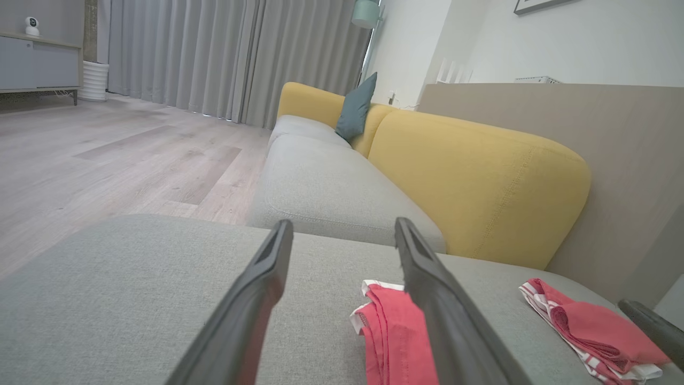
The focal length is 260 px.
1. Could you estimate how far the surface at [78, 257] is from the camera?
12 inches
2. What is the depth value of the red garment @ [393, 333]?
9 inches
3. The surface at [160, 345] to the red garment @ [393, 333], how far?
8 inches
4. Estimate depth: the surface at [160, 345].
9 inches
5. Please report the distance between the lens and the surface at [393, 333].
9 inches
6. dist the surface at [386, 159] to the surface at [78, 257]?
51 inches
